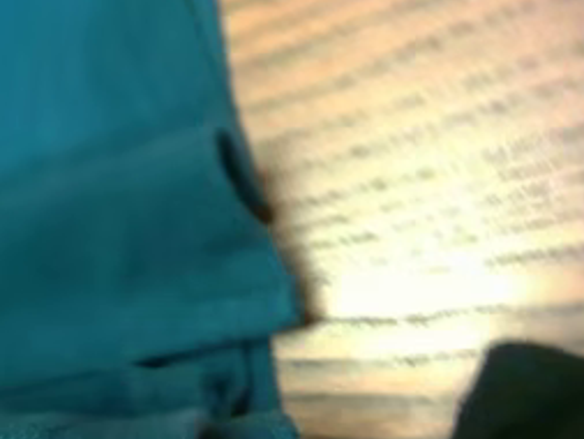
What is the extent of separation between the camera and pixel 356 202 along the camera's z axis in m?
0.18

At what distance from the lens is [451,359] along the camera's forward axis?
17.5 cm

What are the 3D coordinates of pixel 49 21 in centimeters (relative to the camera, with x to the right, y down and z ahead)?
(-6.9, -5.7, 20.8)

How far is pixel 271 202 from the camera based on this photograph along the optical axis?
189 mm

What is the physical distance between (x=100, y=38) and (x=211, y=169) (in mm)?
57

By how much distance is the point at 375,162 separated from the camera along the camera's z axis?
7.31 inches

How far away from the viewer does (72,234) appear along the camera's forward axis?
187mm

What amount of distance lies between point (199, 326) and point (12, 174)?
72mm

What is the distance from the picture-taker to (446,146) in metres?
0.18

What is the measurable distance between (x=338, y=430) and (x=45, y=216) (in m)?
0.09

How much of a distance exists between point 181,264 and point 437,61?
0.08m

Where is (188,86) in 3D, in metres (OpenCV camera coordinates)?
(-0.027, -0.035, 0.196)

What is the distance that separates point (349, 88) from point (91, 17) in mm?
74

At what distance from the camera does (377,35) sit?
190mm

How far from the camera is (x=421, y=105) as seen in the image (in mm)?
185

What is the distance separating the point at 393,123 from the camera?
18.6 cm

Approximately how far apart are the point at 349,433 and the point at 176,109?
0.09 meters

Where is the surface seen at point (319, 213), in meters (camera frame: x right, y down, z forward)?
(0.006, -0.001, 0.186)
